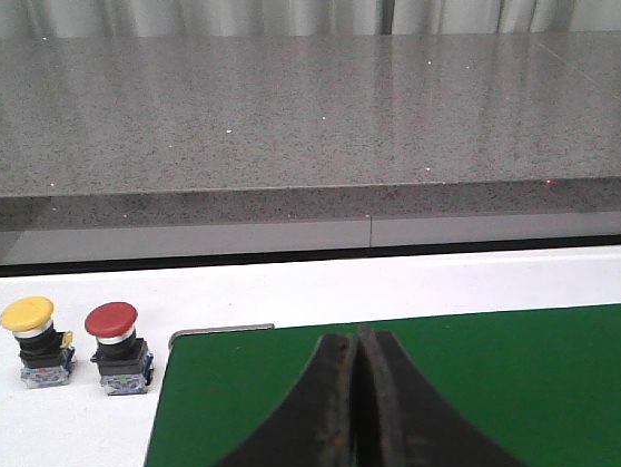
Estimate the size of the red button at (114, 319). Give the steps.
True size ≈ 3.7 cm
Edge pixels: (86, 319), (135, 319)
Size in the image = 135 − 86 = 49 px
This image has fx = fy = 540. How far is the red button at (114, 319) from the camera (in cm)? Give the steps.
Depth = focal length × true size / size in the image = 540 × 3.7 / 49 = 40.8 cm
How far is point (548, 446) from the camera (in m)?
0.342
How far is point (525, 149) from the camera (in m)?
0.641
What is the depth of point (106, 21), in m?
1.073
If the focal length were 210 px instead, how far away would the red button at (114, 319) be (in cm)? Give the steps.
Depth = focal length × true size / size in the image = 210 × 3.7 / 49 = 15.9 cm
